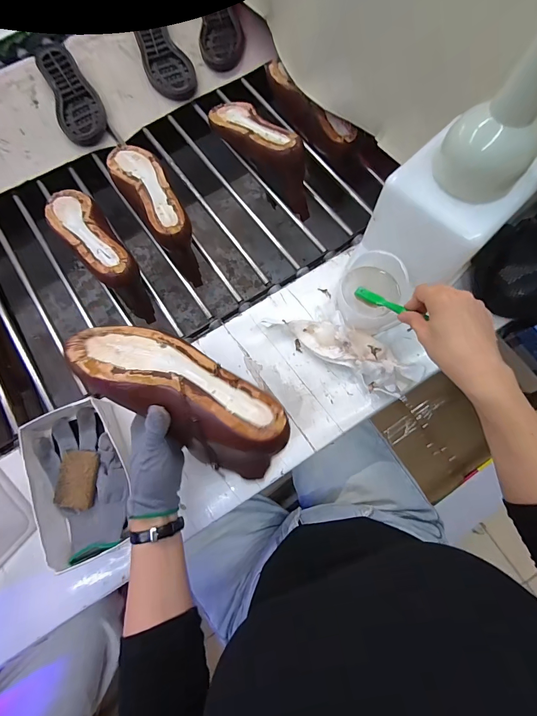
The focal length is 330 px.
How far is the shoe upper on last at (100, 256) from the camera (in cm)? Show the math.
Edge pixels: (50, 198), (156, 318)
Real span ~ 28.5 cm
Apparent span = sqrt((156 - 50)**2 + (318 - 198)**2) = 160 px
Distance = focal length * real span / apparent span = 330 * 28.5 / 160 = 58.8 cm
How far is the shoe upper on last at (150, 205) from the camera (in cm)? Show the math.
Edge pixels: (108, 155), (202, 282)
Real span ~ 28.8 cm
Apparent span = sqrt((202 - 108)**2 + (282 - 155)**2) = 158 px
Distance = focal length * real span / apparent span = 330 * 28.8 / 158 = 60.2 cm
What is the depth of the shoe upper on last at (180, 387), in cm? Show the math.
Edge pixels: (80, 332), (280, 451)
Real span ~ 24.5 cm
Apparent span = sqrt((280 - 80)**2 + (451 - 332)**2) = 233 px
Distance = focal length * real span / apparent span = 330 * 24.5 / 233 = 34.7 cm
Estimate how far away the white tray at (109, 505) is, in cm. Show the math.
Edge pixels: (59, 409), (95, 556)
Real span ~ 19.8 cm
Apparent span = sqrt((95 - 59)**2 + (556 - 409)**2) = 151 px
Distance = focal length * real span / apparent span = 330 * 19.8 / 151 = 43.3 cm
